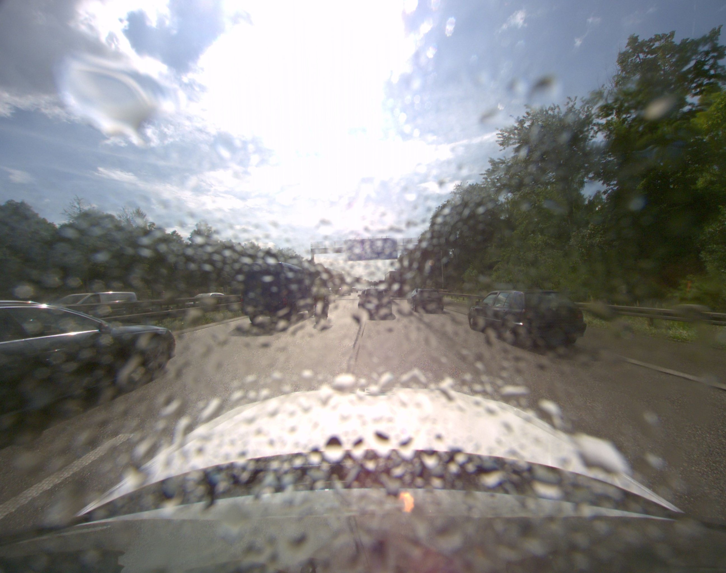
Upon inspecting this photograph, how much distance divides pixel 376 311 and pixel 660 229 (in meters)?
15.1

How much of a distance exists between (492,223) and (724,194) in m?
32.1

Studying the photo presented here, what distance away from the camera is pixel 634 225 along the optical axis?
15041 millimetres

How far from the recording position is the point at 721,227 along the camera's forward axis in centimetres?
1025

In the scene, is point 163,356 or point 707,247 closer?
point 163,356

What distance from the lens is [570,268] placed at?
61.3 feet

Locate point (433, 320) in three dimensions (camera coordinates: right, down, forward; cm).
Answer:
(284, 155, 1186)

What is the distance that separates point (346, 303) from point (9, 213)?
63.0 metres

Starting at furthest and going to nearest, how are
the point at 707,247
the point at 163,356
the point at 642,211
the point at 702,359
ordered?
the point at 642,211 → the point at 707,247 → the point at 702,359 → the point at 163,356

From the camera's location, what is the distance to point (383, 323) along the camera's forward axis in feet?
37.3

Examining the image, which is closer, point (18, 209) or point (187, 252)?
point (18, 209)

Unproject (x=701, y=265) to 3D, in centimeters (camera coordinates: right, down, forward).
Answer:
(1414, -81, 1153)

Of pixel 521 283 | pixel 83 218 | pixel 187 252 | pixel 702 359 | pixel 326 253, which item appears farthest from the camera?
pixel 187 252

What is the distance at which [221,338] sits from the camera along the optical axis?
8536 mm

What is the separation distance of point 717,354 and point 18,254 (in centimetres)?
8071

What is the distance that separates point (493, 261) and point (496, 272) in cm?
386

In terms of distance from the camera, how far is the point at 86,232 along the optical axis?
145 ft

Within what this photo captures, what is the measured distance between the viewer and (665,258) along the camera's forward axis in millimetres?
13804

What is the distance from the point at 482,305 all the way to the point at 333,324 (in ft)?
18.8

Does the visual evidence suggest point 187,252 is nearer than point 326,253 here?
No

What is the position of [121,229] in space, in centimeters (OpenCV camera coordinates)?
(-5293, -1167, 5832)

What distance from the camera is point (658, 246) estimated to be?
13.8 m

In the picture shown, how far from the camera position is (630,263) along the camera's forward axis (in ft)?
48.0
